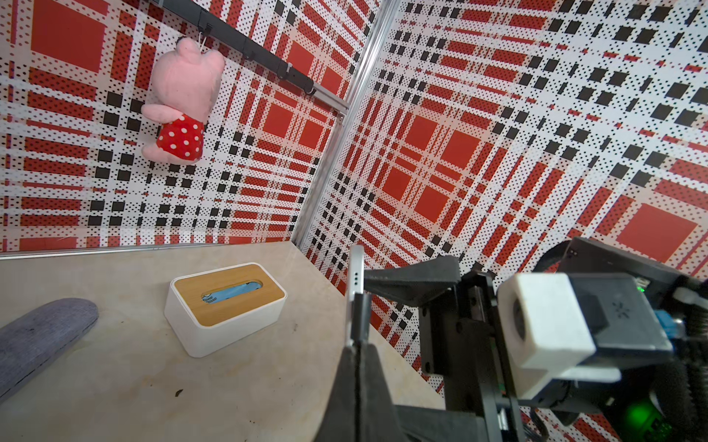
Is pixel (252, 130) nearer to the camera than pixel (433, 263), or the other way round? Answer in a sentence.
Between pixel (433, 263) and pixel (252, 130), the one closer to the camera is pixel (433, 263).
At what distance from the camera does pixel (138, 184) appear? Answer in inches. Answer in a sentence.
The depth of pixel (138, 184) is 20.7 in.
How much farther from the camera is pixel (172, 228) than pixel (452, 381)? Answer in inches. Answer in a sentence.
Pixel (172, 228) is more remote from the camera than pixel (452, 381) by 17.6 in.
